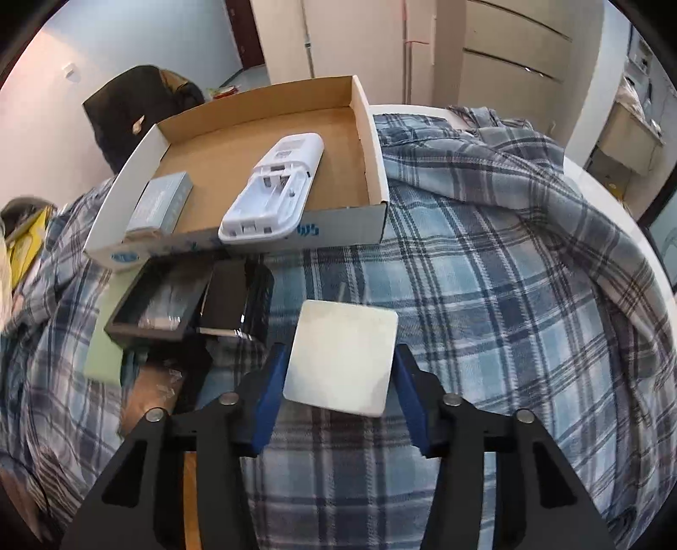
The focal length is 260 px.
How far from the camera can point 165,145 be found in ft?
0.765

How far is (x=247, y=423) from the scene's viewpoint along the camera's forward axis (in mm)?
66

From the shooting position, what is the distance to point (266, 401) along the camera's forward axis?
0.077 meters

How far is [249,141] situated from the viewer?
220 mm

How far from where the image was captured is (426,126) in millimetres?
198

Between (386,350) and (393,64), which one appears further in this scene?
(393,64)

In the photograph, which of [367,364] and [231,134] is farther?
[231,134]

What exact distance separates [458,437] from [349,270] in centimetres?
11.1

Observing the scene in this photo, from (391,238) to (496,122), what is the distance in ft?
0.663

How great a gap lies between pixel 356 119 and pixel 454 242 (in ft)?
0.492

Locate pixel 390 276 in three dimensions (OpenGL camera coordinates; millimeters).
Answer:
(31, 4, -149)

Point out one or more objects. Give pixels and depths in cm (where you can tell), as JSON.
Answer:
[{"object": "small grey box", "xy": [161, 203], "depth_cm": 17.0}, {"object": "open cardboard box", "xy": [377, 169], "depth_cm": 13.7}, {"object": "flat white square tile", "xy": [342, 358], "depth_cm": 10.7}, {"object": "round white table", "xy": [623, 221]}, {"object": "blue plaid cloth", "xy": [487, 296], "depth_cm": 13.6}]

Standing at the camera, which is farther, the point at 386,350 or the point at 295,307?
the point at 295,307

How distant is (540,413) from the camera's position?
9.8 cm

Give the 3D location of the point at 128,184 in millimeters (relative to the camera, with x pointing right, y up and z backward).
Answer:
(-210, 99, -185)

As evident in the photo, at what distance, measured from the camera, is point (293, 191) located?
0.122 m

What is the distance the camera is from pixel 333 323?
11.5 centimetres

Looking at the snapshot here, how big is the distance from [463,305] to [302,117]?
233 mm
